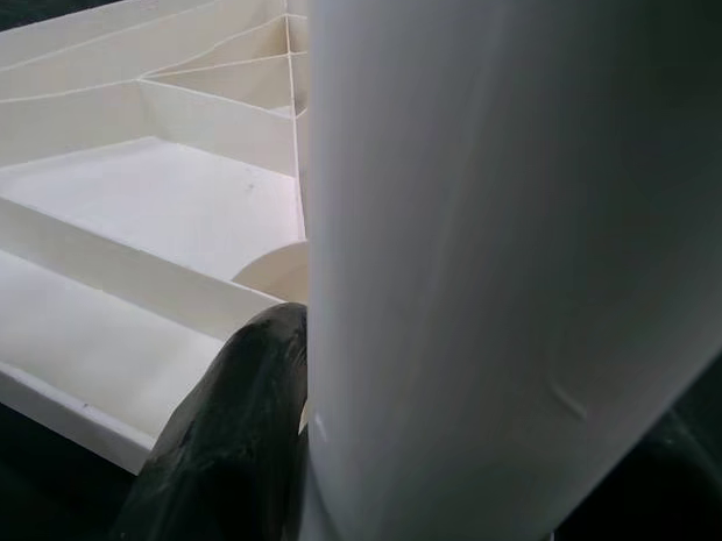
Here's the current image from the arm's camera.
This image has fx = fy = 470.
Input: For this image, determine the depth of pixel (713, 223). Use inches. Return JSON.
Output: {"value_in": 1.9}
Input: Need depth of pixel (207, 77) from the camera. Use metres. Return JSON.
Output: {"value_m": 0.280}
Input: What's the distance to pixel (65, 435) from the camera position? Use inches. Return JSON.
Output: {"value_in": 5.0}
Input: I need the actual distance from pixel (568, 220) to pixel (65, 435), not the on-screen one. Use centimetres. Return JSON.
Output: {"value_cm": 13.8}
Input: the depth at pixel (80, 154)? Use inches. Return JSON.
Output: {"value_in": 10.0}
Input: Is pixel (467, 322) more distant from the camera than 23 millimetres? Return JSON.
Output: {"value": true}
